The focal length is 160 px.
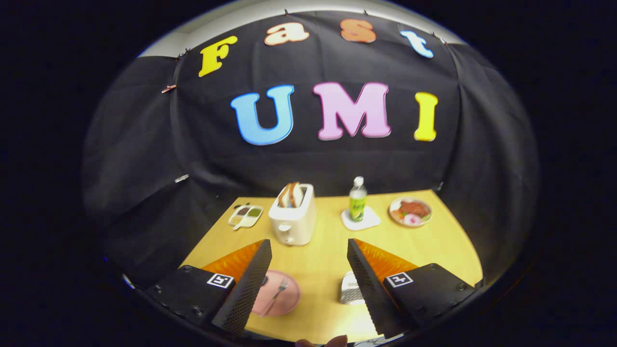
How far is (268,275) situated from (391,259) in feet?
1.490

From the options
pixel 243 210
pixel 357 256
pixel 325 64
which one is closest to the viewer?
pixel 357 256

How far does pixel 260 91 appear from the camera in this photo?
24.22 inches

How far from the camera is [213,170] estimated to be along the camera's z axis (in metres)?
0.874

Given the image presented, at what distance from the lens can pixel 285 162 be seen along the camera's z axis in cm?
80.6

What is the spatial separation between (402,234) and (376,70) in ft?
2.707

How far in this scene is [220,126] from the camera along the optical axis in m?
0.717

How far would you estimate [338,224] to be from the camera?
64.0 cm

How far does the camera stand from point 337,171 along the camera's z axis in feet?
2.658

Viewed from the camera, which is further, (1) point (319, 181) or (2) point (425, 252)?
(1) point (319, 181)

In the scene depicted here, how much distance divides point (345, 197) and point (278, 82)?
77.3 cm

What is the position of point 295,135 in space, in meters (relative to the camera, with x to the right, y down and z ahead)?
(-0.082, -0.246, 0.726)

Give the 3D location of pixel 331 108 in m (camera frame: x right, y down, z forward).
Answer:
(0.086, -0.372, 0.644)

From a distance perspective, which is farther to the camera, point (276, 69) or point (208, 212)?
point (208, 212)

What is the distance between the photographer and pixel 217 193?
967mm

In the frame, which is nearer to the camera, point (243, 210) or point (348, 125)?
point (348, 125)

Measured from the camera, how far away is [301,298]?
0.317 m

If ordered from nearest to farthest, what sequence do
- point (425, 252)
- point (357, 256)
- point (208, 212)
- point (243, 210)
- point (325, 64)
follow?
1. point (357, 256)
2. point (425, 252)
3. point (325, 64)
4. point (243, 210)
5. point (208, 212)

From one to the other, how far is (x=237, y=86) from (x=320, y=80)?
41.9 cm

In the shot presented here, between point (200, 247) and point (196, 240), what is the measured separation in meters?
0.429

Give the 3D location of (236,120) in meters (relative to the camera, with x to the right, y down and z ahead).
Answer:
(-0.393, -0.355, 0.698)

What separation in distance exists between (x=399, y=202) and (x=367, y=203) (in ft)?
0.559

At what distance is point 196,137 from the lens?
75.6 centimetres
